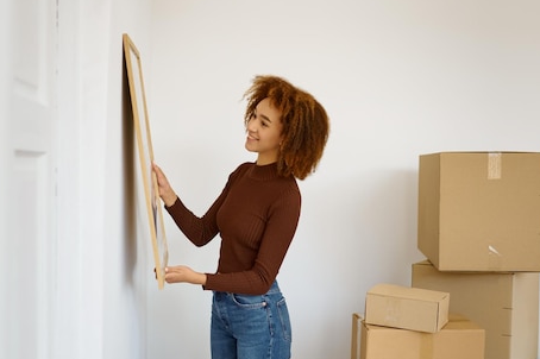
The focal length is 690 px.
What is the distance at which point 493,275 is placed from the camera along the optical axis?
227 cm

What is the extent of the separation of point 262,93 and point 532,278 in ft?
3.83

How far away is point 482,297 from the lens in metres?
2.30

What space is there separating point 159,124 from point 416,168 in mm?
1049

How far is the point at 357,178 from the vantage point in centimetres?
278

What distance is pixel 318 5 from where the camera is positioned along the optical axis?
273cm

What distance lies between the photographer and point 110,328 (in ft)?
5.84

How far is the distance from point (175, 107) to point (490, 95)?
4.22ft

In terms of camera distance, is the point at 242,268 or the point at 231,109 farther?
the point at 231,109

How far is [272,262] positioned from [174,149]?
950mm

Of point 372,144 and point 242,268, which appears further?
point 372,144

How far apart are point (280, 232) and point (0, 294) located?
1001mm

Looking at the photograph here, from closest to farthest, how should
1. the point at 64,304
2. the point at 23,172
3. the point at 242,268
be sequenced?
the point at 23,172 < the point at 64,304 < the point at 242,268

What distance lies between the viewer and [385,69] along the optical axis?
2.77 metres

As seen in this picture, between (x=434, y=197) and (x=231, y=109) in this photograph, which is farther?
(x=231, y=109)

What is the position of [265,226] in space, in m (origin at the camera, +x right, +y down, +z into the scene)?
(-0.01, 0.14, 1.98)

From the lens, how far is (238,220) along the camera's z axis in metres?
1.99

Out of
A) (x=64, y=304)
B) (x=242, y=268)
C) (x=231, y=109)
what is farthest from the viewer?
(x=231, y=109)

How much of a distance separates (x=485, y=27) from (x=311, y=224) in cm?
108

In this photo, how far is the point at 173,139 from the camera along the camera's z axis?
2.71 metres

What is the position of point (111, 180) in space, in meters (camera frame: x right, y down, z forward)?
(-0.40, 0.00, 1.75)

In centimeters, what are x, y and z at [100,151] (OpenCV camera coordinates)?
(-40, -7, 163)

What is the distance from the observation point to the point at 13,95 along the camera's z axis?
1155 mm
